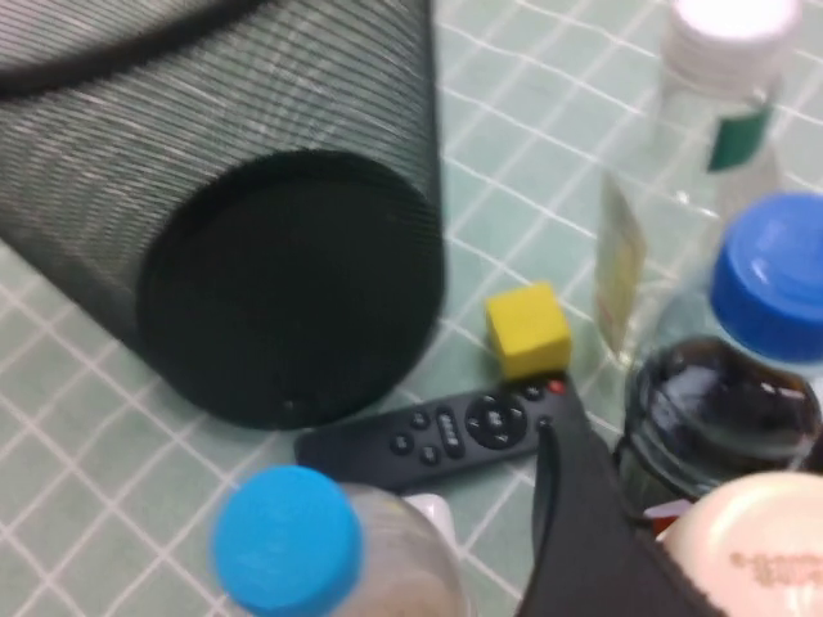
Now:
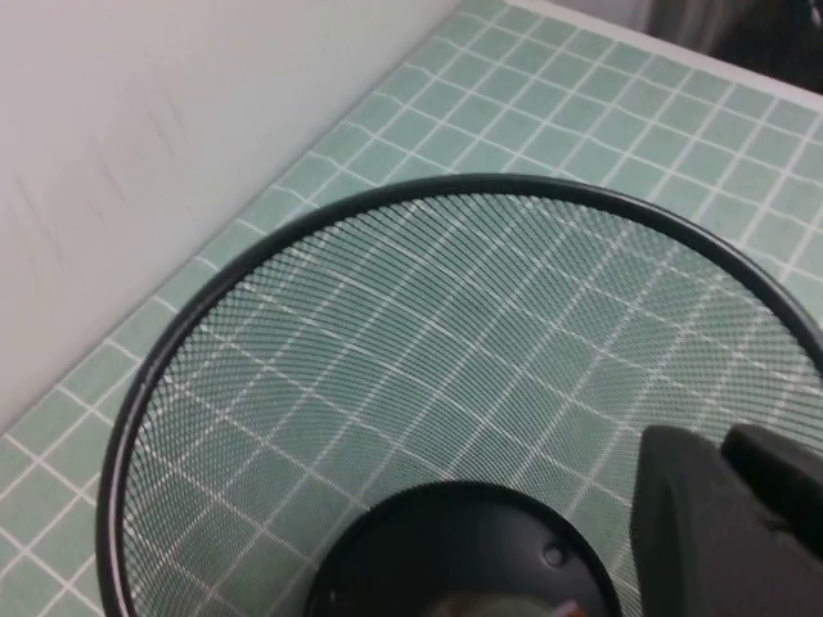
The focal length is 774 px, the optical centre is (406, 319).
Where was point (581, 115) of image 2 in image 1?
out of view
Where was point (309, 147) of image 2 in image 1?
out of view
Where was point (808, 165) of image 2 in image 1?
out of view
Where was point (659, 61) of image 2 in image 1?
out of view
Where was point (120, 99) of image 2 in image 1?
out of view
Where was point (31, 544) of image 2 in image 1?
out of view
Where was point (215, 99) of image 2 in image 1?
out of view
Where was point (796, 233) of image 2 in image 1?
out of view
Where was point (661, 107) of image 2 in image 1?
out of view
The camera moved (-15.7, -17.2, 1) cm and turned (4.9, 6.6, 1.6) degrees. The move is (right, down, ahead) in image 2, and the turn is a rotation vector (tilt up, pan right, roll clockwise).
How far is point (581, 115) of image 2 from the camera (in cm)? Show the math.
In image 1: out of view, so can't triangulate
Depth ≈ 68.9 cm
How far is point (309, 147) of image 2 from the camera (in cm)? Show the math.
In image 1: out of view, so can't triangulate
Depth ≈ 68.0 cm
